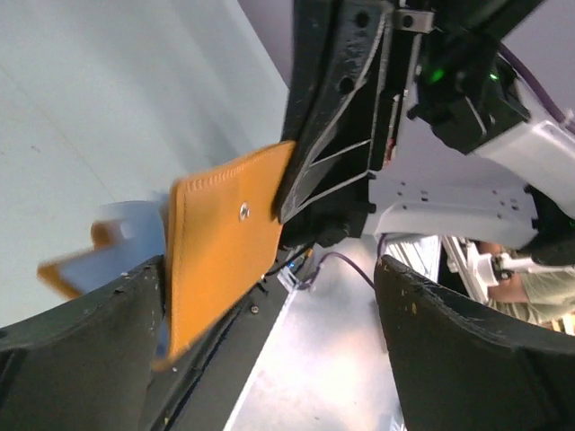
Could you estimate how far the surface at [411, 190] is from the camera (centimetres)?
46.6 cm
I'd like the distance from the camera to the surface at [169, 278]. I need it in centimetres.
13.5 cm
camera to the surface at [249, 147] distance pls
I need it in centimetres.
56.5 cm
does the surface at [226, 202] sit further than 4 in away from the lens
yes
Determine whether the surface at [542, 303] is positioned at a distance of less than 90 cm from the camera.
no
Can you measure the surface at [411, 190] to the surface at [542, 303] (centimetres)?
119.3 cm
